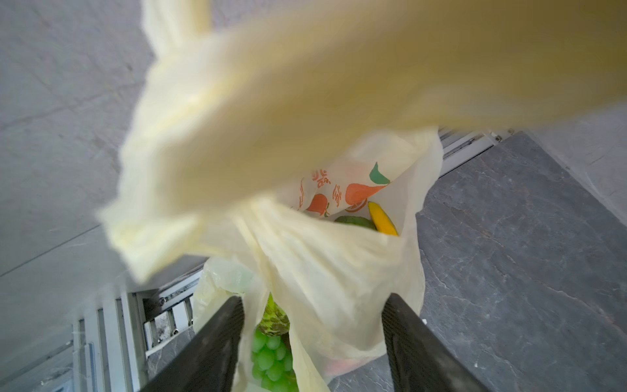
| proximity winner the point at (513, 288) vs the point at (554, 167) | point at (513, 288) |
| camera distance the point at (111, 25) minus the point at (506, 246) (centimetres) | -22.8 |
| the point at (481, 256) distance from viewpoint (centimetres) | 32.7 |
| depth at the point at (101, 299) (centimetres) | 32.5 |
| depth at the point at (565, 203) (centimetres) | 34.4 |
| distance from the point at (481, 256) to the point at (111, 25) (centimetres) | 44.3 |
